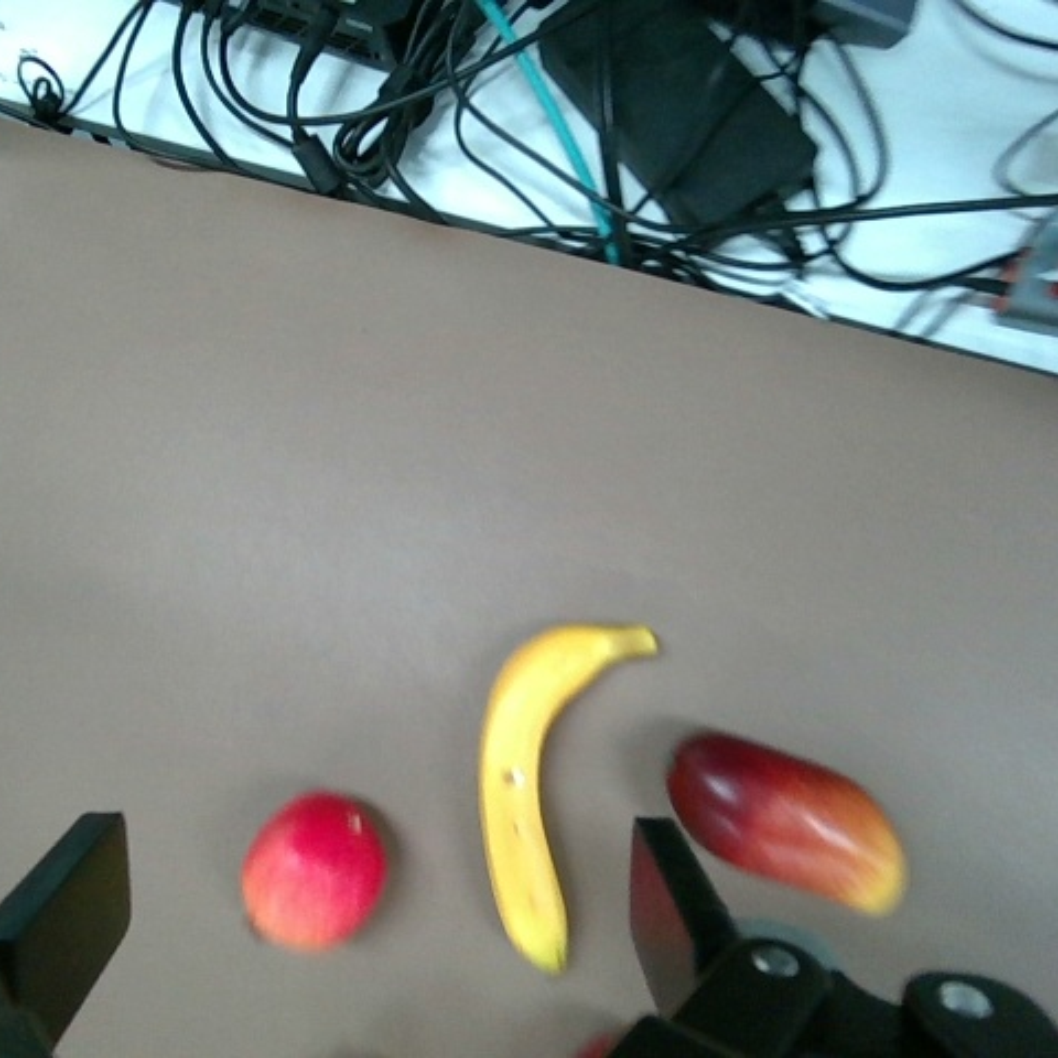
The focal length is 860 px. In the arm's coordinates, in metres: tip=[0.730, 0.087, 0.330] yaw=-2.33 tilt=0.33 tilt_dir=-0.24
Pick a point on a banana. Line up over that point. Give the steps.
Banana: pixel (530, 785)
Where the gripper would land: (511, 763)
Error right in the picture ≈ 0.010 m
Error up in the picture ≈ -0.012 m
Picture right, in the arm's axes = (cos(yaw), sin(yaw)) = (cos(-2.33), sin(-2.33)) = (-0.688, -0.725)
Picture up, in the arm's axes = (-sin(yaw), cos(yaw)) = (0.725, -0.688)
Move = error right × picture right + error up × picture up = 0.010 × (-0.688, -0.725) + (-0.012) × (0.725, -0.688) = (-0.016, 0.001) m
Goal = tip + move = (0.730, 0.087) + (-0.016, 0.001) = (0.714, 0.088) m
Length of the move = √((-0.016)² + 0.001²) = 0.016 m
Lined up to begin with (within 0.02 m)? 0.016 < 0.02, so yes
